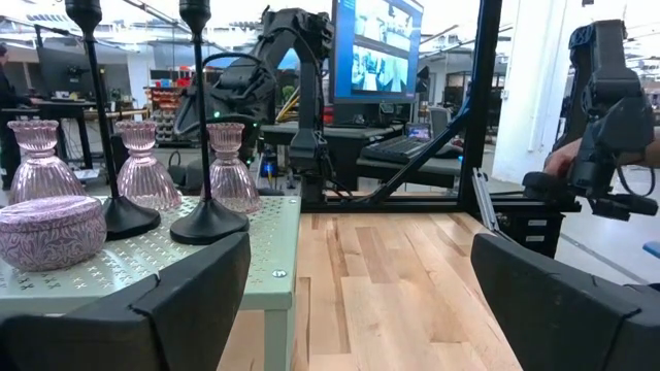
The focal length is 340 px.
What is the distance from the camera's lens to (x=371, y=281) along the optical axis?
0.450 metres

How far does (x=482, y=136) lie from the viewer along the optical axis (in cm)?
71.8

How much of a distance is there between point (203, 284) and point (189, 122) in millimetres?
395

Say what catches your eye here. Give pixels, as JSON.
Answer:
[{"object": "squat lavender holder", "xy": [52, 232]}]

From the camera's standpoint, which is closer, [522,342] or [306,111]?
[522,342]

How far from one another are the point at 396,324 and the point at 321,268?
0.144m

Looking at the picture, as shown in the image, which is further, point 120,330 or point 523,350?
point 523,350

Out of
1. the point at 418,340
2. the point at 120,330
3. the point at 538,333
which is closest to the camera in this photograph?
the point at 120,330

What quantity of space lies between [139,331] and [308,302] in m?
0.367

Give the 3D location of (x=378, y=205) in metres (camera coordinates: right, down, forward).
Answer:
(0.098, 0.036, 0.712)

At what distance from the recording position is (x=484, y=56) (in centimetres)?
67.1

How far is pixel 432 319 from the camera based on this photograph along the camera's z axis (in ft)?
1.241

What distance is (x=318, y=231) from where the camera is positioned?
0.598 m

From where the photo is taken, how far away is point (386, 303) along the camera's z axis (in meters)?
0.407

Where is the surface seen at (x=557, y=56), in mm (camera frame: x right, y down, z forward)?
(1951, -1152, 2869)

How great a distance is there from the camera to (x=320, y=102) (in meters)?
0.680

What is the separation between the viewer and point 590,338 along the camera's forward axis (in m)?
0.064

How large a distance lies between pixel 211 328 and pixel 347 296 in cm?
35.6
